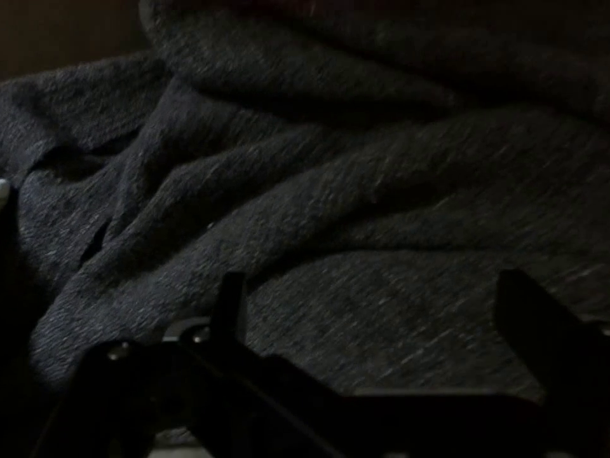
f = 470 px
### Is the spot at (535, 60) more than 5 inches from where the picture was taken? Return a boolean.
true

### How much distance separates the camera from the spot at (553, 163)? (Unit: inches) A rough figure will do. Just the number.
11

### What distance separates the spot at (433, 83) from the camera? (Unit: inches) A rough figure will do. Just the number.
12

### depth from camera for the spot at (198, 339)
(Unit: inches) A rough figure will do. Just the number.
4

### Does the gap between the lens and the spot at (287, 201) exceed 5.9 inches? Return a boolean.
true

